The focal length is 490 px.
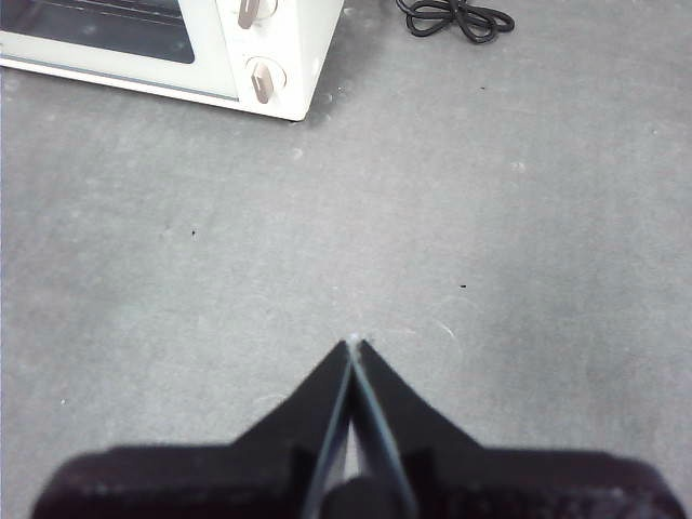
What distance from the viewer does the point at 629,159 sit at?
49.9cm

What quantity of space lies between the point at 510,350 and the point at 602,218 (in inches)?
6.59

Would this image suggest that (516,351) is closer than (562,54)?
Yes

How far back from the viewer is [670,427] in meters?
0.381

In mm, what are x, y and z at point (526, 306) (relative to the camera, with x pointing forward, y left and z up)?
(422, -148, -42)

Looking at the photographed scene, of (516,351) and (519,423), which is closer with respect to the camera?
(519,423)

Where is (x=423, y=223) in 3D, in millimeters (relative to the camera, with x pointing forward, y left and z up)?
(457, -64, 33)

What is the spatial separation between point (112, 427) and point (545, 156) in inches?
18.05

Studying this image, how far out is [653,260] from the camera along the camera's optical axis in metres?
0.448

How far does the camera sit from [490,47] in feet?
1.863

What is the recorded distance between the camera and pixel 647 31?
1.937ft

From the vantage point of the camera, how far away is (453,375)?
0.393 m

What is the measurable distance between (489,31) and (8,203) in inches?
20.84

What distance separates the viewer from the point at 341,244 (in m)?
0.443

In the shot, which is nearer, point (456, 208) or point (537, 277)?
point (537, 277)

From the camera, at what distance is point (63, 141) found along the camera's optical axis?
0.480m

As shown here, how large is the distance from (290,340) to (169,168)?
21.2 centimetres

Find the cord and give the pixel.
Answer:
(454, 17)
